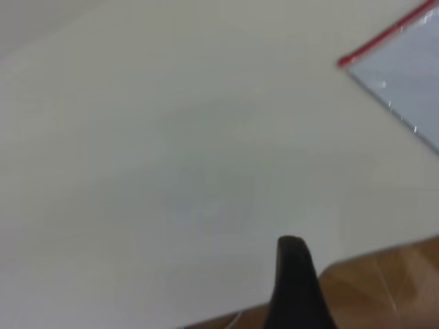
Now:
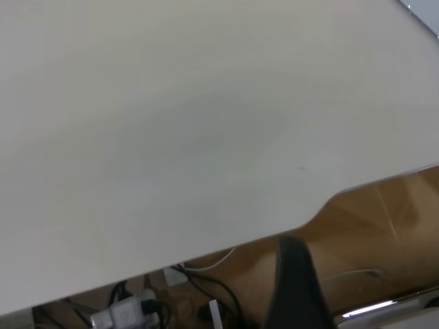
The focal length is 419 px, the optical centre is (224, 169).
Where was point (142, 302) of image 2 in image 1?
out of view
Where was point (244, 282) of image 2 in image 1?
out of view
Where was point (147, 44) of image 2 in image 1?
[162, 129]
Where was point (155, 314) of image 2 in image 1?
out of view
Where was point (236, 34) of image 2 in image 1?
[238, 123]
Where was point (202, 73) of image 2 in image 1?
[208, 155]
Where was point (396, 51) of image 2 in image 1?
[376, 140]
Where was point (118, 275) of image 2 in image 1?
out of view
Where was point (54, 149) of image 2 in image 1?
[76, 219]
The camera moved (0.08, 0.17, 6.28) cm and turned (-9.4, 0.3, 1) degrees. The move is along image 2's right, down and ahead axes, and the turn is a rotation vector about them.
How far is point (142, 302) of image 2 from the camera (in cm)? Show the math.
In image 1: out of view, so can't triangulate
Estimated depth ≈ 105.6 cm
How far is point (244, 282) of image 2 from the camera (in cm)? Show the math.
In image 1: out of view, so can't triangulate
Estimated depth ≈ 113.8 cm
